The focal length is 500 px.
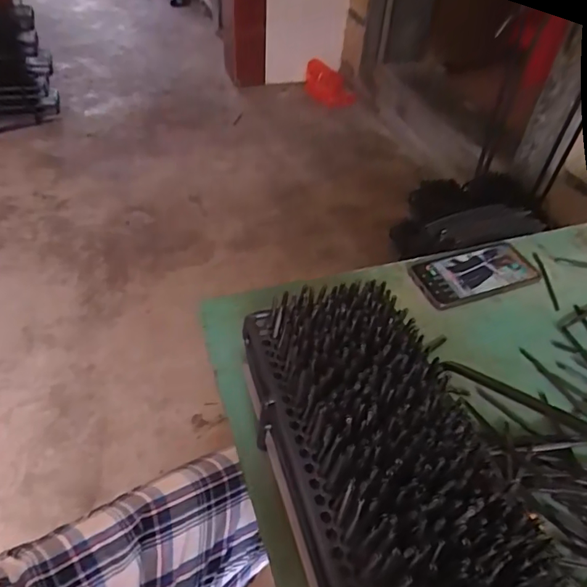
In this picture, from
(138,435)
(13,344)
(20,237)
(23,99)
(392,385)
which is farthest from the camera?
(23,99)

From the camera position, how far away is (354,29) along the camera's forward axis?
2.58m

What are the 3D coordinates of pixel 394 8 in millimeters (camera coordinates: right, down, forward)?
(415, -1171, 2038)

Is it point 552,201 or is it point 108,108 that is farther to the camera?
point 108,108

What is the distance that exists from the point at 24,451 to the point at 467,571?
108.8cm

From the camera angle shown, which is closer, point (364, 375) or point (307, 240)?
point (364, 375)

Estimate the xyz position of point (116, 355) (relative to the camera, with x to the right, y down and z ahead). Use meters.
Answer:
(-0.473, 0.165, 1.321)

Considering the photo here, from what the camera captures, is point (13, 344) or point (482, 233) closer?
point (482, 233)

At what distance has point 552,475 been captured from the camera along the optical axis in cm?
44.9

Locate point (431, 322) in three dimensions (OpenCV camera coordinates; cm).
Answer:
(16.2, 3.4, 58.2)

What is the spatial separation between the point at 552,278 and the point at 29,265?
4.660 ft

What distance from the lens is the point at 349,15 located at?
2547 millimetres

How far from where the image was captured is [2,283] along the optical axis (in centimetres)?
144.0

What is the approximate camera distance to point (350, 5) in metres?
2.49

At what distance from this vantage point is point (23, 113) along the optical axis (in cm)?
213.7

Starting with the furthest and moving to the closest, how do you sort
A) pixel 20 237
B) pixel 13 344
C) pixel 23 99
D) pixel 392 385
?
pixel 23 99, pixel 20 237, pixel 13 344, pixel 392 385

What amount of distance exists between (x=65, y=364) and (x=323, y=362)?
3.634 ft

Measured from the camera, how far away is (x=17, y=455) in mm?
1084

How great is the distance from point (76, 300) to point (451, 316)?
1.13 meters

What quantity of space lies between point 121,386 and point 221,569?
0.87 metres

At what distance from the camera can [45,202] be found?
178.5cm

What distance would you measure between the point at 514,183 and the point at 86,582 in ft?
4.99

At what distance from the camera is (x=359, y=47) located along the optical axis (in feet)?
8.64
